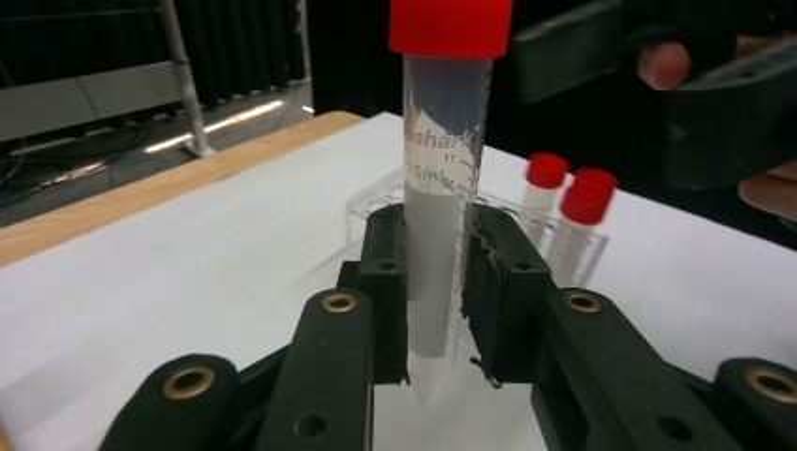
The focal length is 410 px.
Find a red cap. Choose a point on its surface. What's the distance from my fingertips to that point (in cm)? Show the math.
Where the fingertips would meet: at (433, 253), depth ~ 11.4 cm
Red cap: at (440, 29), depth ~ 6.6 cm
Forward = object depth - fingertip depth = 6.6 - 11.4 = -4.8 cm
Right of the fingertips ~ -0.3 cm
Down from the fingertips ~ -3.9 cm
Straight-line distance = sqrt(forward**2 + right**2 + down**2) = sqrt((-4.8)**2 + (-0.3)**2 + (-3.9)**2) = 6.2 cm
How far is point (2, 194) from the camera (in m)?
1.442
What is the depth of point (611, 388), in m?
0.052
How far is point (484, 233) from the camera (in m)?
0.087
